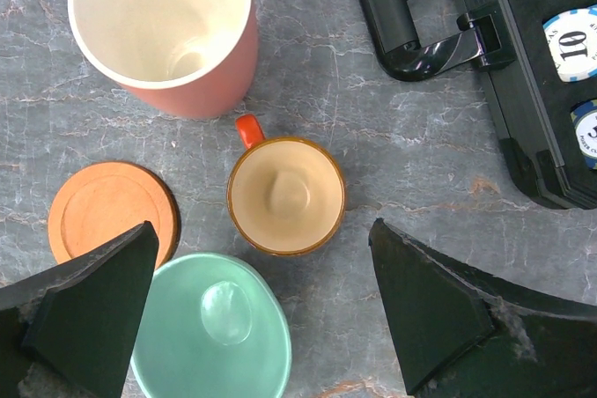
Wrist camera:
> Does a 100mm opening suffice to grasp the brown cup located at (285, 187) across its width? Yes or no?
Yes
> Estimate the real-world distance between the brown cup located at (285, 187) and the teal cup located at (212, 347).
About 117mm
